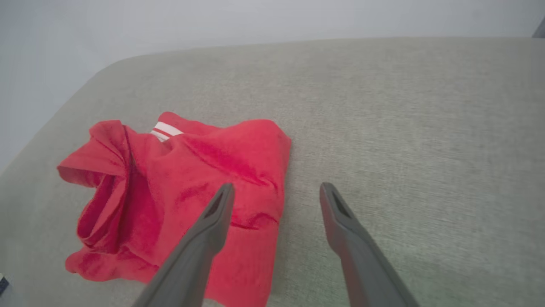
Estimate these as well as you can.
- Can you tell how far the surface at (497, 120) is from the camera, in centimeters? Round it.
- 18cm.
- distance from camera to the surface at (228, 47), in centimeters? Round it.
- 40cm.
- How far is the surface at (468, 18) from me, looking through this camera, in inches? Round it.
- 15in.
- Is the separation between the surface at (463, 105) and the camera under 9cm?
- Nope.
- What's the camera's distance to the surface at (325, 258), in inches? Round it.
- 6in.
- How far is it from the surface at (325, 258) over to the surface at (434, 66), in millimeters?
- 249mm.
